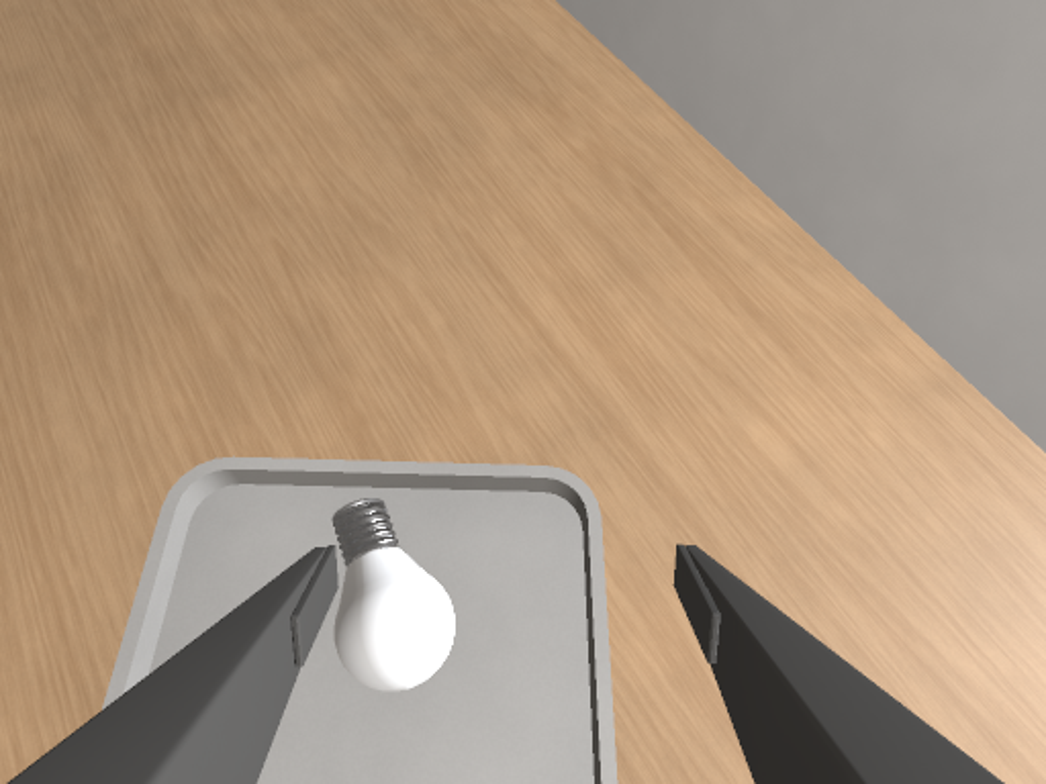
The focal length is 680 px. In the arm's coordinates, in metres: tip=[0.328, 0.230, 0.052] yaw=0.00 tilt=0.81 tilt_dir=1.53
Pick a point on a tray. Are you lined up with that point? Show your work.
Tray: at (495, 574)
Spot straight below the gripper: (502, 597)
Error right in the picture: about -0.002 m
Error up in the picture: about 0.006 m
Picture right, in the arm's axes = (cos(yaw), sin(yaw)) = (cos(0.00), sin(0.00)) = (1.000, 0.000)
Picture up, in the arm's axes = (-sin(yaw), cos(yaw)) = (0.000, 1.000)
Move = error right * picture right + error up * picture up = -0.002 * (1.000, 0.000) + 0.006 * (0.000, 1.000) = (-0.002, 0.006) m
New position = tip + move = (0.328, 0.230) + (-0.002, 0.006) = (0.326, 0.236) m
Distance to move = sqrt((-0.002)^2 + 0.006^2) = 0.006 m
Lined up (within 0.02 m)? 0.006 < 0.02, so yes
